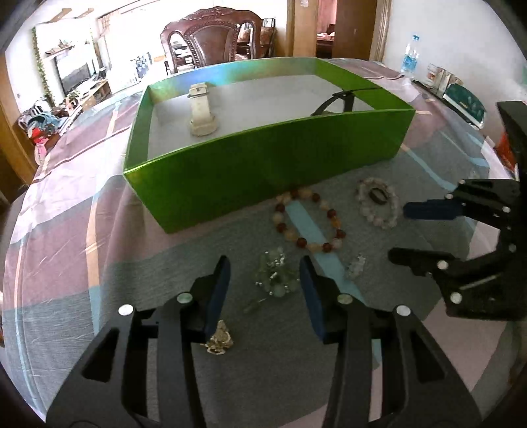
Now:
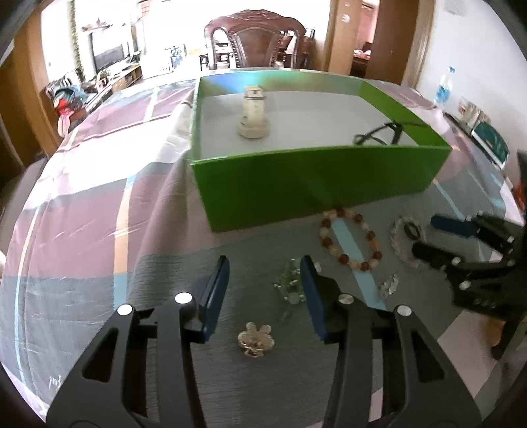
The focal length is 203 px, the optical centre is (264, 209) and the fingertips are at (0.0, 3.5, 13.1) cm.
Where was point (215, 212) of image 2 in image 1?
[164, 214]
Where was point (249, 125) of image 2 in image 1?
[197, 123]
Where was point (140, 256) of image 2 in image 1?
[106, 266]
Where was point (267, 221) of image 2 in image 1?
[217, 215]
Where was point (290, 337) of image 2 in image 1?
[254, 330]
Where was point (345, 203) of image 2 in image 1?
[301, 183]
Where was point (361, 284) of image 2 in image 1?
[325, 267]
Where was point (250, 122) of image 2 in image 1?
[197, 120]
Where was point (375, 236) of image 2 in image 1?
[336, 214]
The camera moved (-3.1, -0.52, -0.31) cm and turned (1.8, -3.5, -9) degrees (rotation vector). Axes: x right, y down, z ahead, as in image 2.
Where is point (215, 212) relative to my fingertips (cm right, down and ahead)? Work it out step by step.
Same point in image 1: (164, 214)
Lens distortion: too large to triangulate
Estimated depth ≈ 14.0 cm
Right of the camera = (x - centre x) · depth / focal length = (215 - 264) · 14.0 / 203 = -3.4 cm
Down from the camera = (y - centre y) · depth / focal length = (212 - 209) · 14.0 / 203 = 0.2 cm
Offset = (right, down, depth) - fingertips = (-3.4, 0.2, 14.0) - (0.0, 3.5, 13.1) = (-3.4, -3.3, 0.9) cm
Between the fingers? no
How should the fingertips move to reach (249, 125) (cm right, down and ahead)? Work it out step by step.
Same point in image 1: (197, 123)
Lens distortion: too large to triangulate
Estimated depth ≈ 21.8 cm
Right of the camera ≈ -1.6 cm
Down from the camera ≈ -9.5 cm
Offset = (right, down, depth) - fingertips = (-1.6, -9.5, 21.8) - (0.0, 3.5, 13.1) = (-1.6, -13.0, 8.7) cm
Between the fingers? no
